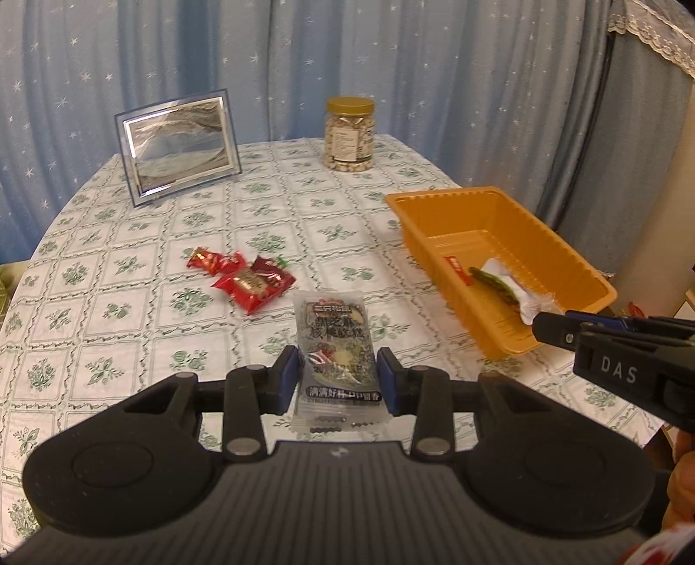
camera-to-pixel (131,411) distance (mm) ... 70
estimated depth of pixel (270,238) (mm) ... 440
pixel (187,535) range from camera (mm) ... 34
pixel (490,231) z distance from camera (mm) ... 480
